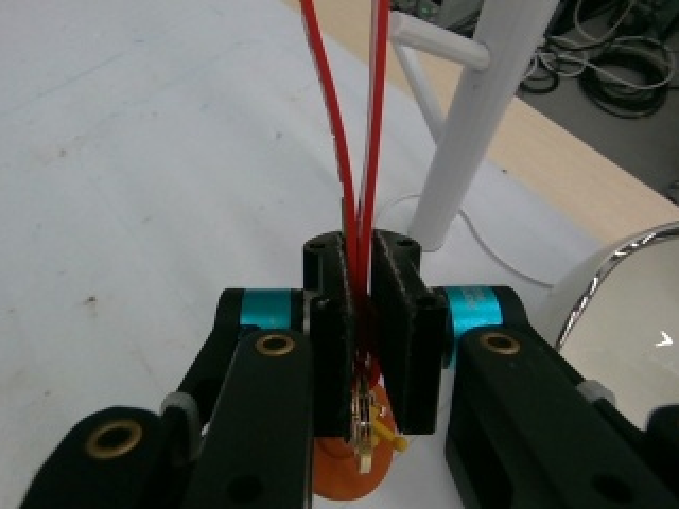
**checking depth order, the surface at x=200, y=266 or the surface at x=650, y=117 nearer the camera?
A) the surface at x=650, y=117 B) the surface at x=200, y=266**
B) the surface at x=200, y=266

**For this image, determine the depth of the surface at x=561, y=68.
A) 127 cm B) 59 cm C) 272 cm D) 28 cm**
A) 127 cm

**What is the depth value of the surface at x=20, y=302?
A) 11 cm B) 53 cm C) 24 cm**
C) 24 cm

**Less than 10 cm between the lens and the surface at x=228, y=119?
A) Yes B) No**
B) No

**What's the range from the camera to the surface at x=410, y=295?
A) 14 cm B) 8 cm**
B) 8 cm

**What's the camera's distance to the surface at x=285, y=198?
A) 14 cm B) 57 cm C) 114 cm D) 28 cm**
D) 28 cm

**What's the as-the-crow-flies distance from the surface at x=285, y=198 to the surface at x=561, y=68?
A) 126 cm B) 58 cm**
A) 126 cm

